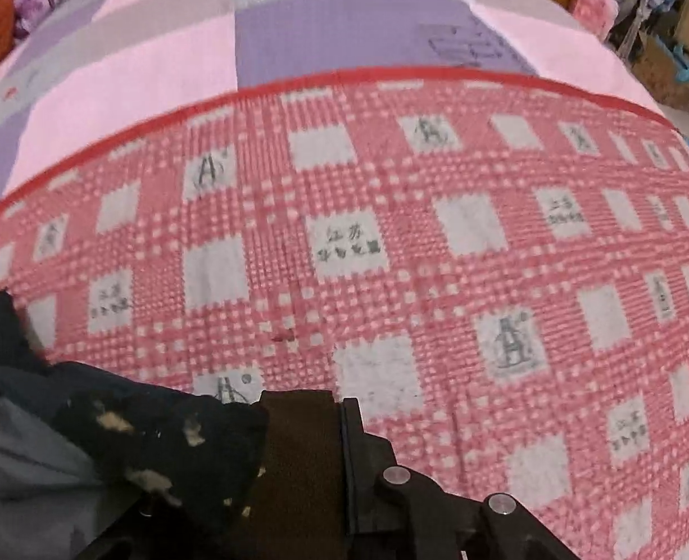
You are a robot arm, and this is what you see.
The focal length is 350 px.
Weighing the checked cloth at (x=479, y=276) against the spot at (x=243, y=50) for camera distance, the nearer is the checked cloth at (x=479, y=276).
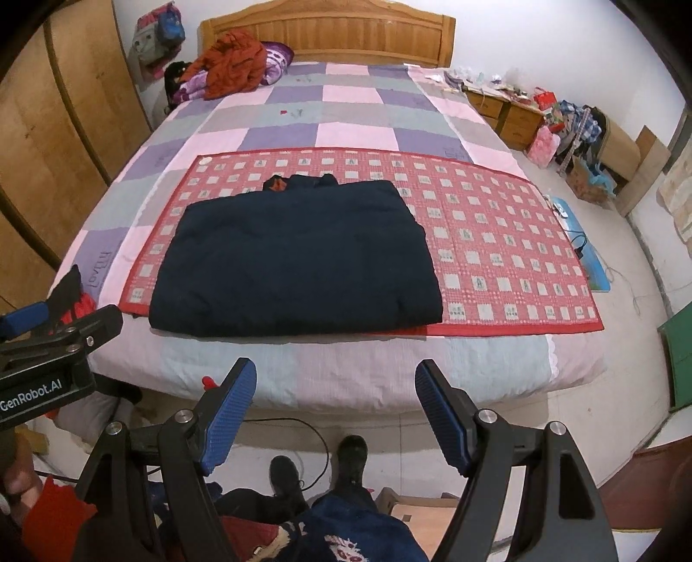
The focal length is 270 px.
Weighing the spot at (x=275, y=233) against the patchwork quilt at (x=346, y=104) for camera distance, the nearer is the spot at (x=275, y=233).
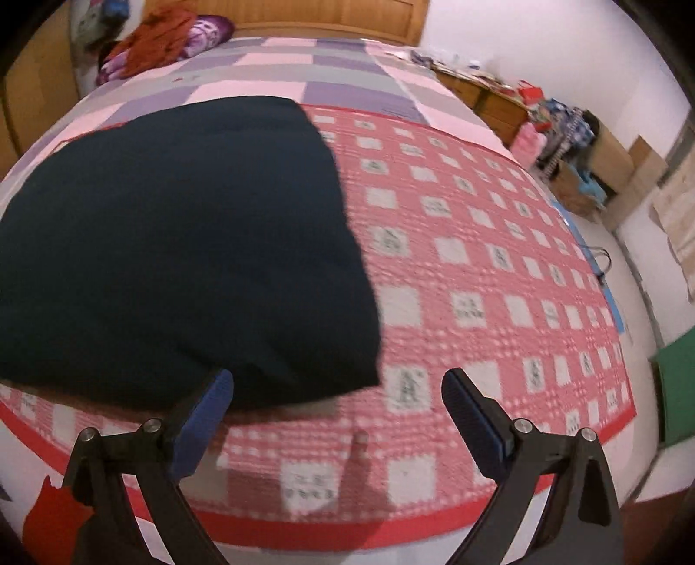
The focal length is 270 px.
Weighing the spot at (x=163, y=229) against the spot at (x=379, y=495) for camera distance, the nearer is the spot at (x=163, y=229).
